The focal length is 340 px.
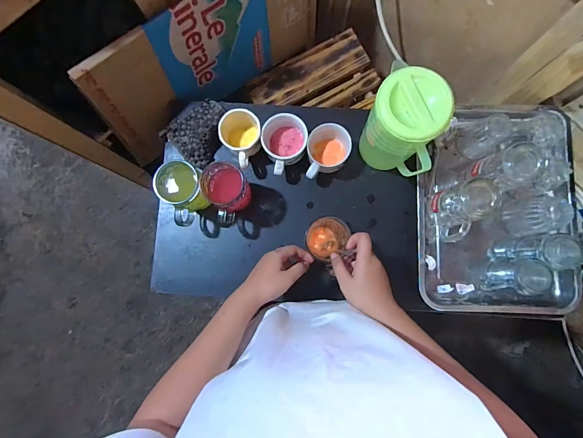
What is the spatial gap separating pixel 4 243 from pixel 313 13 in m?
1.412

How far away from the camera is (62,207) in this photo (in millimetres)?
1373

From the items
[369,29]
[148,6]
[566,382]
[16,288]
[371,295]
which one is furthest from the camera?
[16,288]

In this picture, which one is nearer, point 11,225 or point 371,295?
point 371,295

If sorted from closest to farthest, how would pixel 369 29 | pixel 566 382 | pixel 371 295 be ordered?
pixel 371 295
pixel 369 29
pixel 566 382

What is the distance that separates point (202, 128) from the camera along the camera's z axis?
64.2cm

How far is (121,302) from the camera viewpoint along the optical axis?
133.8 centimetres

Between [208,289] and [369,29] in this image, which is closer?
[208,289]

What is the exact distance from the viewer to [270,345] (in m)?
0.354

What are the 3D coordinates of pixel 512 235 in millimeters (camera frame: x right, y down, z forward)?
(430, 31, 654)

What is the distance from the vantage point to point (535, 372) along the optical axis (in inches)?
48.77

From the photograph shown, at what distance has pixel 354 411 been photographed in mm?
260

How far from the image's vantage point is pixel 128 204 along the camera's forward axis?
135.3cm

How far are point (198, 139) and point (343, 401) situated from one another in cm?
53.0

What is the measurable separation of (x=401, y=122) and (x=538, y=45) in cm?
35.6

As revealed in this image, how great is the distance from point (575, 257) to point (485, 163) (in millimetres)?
210

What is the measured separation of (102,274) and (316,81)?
3.678 feet

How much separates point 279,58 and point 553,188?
2.133 feet

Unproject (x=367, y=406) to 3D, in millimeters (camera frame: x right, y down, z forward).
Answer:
(60, 148, 265)

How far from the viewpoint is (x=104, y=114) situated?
599mm

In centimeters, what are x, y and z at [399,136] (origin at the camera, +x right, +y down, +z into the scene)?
(15.7, -12.0, 48.8)

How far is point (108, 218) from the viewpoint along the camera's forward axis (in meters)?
1.360

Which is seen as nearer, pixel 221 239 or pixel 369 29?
pixel 221 239
